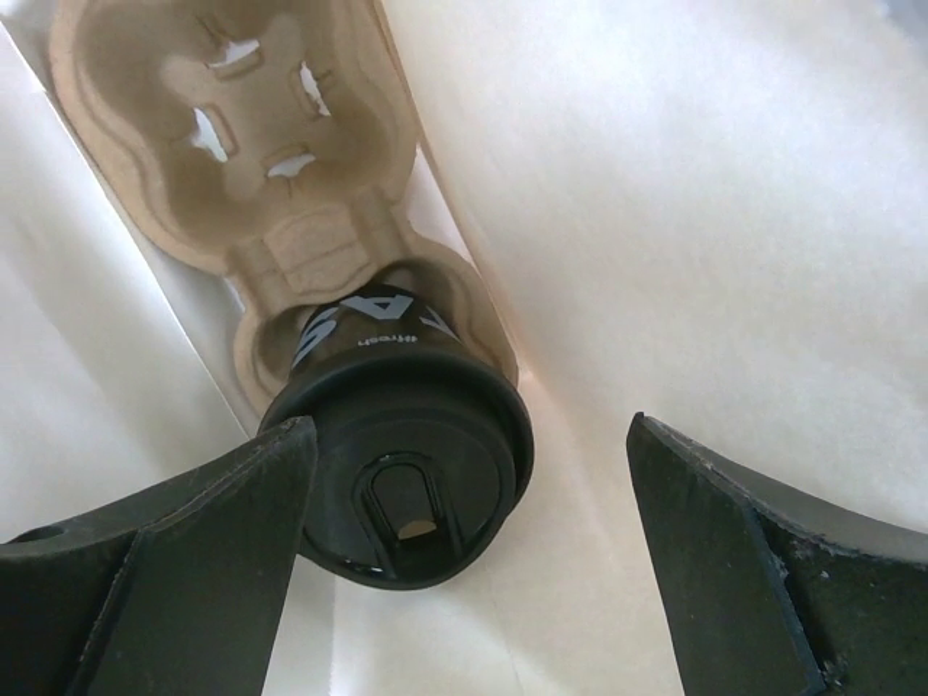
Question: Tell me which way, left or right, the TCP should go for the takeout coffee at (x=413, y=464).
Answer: left

